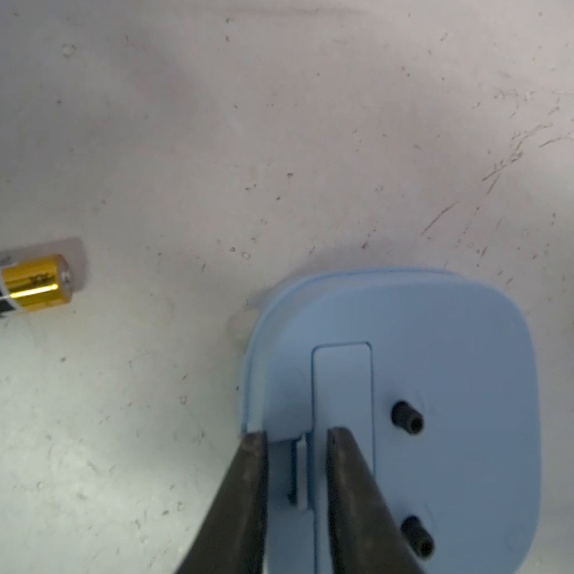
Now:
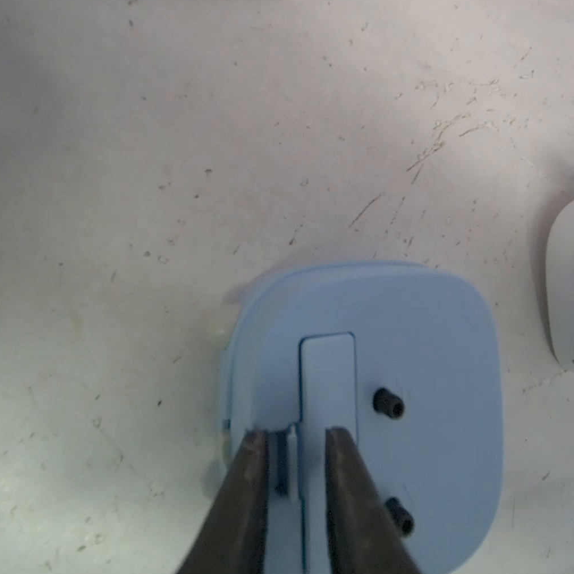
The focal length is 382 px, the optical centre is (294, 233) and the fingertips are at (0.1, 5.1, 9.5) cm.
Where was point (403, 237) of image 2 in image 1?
[476, 248]
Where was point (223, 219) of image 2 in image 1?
[301, 220]
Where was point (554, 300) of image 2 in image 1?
out of view
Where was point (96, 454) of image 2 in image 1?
[182, 429]
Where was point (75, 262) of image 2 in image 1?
[172, 253]
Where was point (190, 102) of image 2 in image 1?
[276, 110]
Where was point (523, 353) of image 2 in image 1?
out of view
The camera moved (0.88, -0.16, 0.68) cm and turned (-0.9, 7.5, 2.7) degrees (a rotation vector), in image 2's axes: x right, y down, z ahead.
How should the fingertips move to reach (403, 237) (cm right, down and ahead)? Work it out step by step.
Same point in image 1: (476, 248)
Lens distortion: small
With the camera's turn undone = (476, 248) rotated by (0.9, -7.5, -2.7) degrees = (418, 234)
Parallax in x = 418 − 403 = 15 px
Pixels from centre = 418 − 294 = 124 px
Depth = (focal length × move right − pixels from centre × move ahead) / parallax = (382 × 0.88 − 124 × 0.68) / 15 = (336.16 − 84.32) / 15 = 251.84 / 15 = 16.8 cm
Right of the camera = (x − centre x) × depth / focal length = (403 − 294) × 16.8 / 382 = 4.8 cm
Down from the camera = (y − centre y) × depth / focal length = (237 − 233) × 16.8 / 382 = 0.2 cm
Offset = (right, down, depth) − fingertips = (4.8, 0.2, 16.8) − (0.1, 5.1, 9.5) = (4.7, -4.9, 7.3) cm
Between the fingers? no
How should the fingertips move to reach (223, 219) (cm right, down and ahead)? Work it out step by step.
Same point in image 1: (301, 220)
Lens distortion: small
With the camera's turn undone = (301, 220) rotated by (0.9, -7.5, -2.7) degrees = (250, 215)
Parallax in x = 250 − 223 = 27 px
Pixels from centre = 250 − 294 = -44 px
Depth = (focal length × move right − pixels from centre × move ahead) / parallax = (382 × 0.88 − (-44) × 0.68) / 27 = (336.16 − (-29.92)) / 27 = 366.08 / 27 = 13.6 cm
Right of the camera = (x − centre x) × depth / focal length = (223 − 294) × 13.6 / 382 = -2.5 cm
Down from the camera = (y − centre y) × depth / focal length = (219 − 233) × 13.6 / 382 = -0.5 cm
Offset = (right, down, depth) − fingertips = (-2.5, -0.5, 13.6) − (0.1, 5.1, 9.5) = (-2.6, -5.6, 4.1) cm
Between the fingers? no
